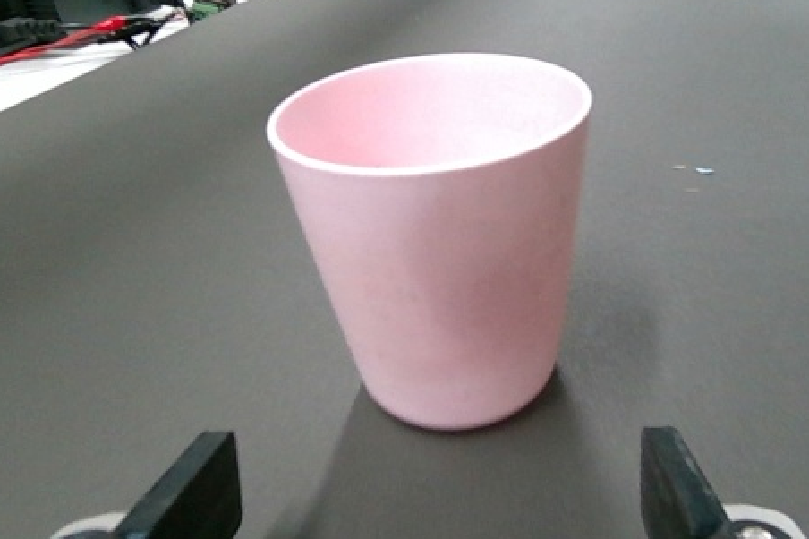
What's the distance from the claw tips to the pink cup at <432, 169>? Approx. 7.8 centimeters.
